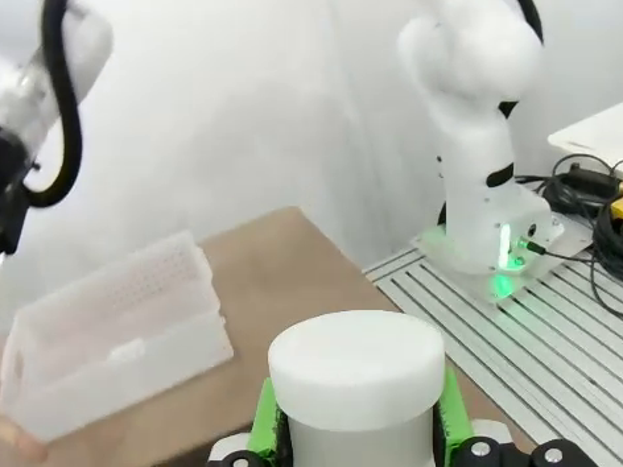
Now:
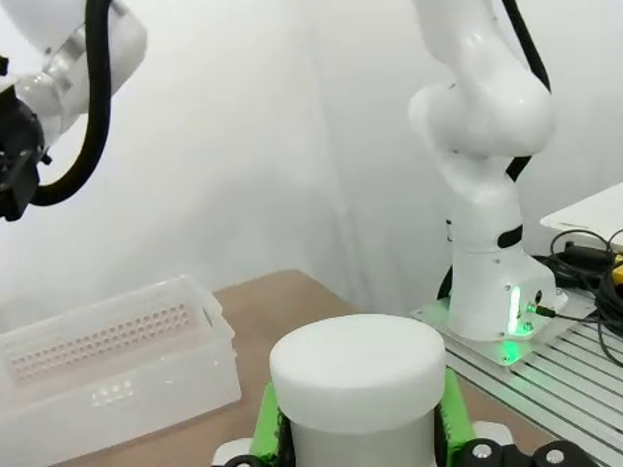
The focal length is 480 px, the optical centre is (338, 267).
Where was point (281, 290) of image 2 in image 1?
[276, 238]
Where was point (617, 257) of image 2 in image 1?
[620, 185]
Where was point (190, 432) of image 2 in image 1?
[189, 392]
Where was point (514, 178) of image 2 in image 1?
[506, 114]
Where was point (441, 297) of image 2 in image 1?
[440, 223]
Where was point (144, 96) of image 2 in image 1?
[143, 35]
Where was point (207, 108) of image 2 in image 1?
[208, 38]
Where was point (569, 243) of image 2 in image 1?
[574, 165]
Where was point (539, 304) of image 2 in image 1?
[531, 238]
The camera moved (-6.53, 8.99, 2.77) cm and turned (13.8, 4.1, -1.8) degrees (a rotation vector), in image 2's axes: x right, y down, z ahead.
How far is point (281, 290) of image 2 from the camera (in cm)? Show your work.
Match in image 1: (276, 238)
Lens distortion: small
Corrected for the turn = (276, 238) rotated by (-13.8, -4.1, 1.8) degrees = (239, 352)
Disparity in y = 352 − 290 = 62 px
Pixels from centre = 352 − 267 = 85 px
Depth = (focal length × move down − pixels from centre × move ahead) / disparity = (480 × 8.99 − 85 × 2.77) / 62 = (4315.2 − 235.45) / 62 = 4079.75 / 62 = 65.8 cm
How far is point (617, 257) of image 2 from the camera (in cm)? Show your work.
Match in image 1: (620, 185)
Lens distortion: too large to triangulate
Estimated depth ≈ 92.1 cm
